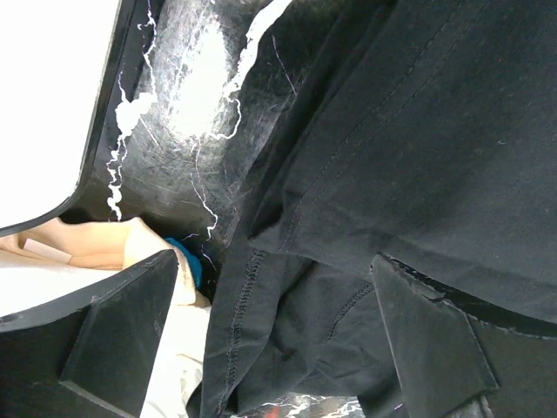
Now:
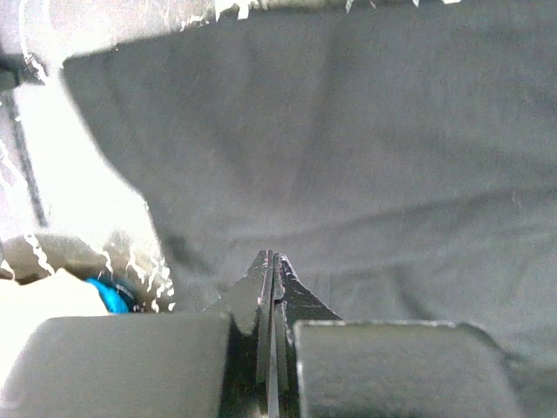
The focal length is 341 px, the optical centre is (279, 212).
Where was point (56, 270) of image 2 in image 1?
[128, 217]
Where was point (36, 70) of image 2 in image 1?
out of view
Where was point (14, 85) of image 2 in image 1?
out of view
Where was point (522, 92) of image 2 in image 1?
out of view
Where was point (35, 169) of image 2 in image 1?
[187, 83]
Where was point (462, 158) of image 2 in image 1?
out of view
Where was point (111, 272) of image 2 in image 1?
[208, 238]
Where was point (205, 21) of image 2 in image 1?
out of view
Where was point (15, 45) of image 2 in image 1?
out of view
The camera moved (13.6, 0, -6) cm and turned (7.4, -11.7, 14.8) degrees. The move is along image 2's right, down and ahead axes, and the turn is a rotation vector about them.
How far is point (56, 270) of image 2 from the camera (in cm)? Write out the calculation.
Same point in image 1: (128, 217)
Lens distortion: small
With the camera's turn undone = (128, 217) rotated by (-7.4, 11.7, -14.8) degrees = (214, 287)
Shift in x = 214 - 56 = 158 px
Pixels from centre = 214 - 279 = -65 px
Depth = (focal length * move right - pixels from centre * move ahead) / shift = (341 * 13.6 - (-65) * (-6)) / 158 = (4637.6 - 390) / 158 = 4247.6 / 158 = 26.9 cm
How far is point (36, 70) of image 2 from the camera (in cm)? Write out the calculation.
Same point in image 1: out of view, so can't triangulate
Estimated depth ~ 17.6 cm
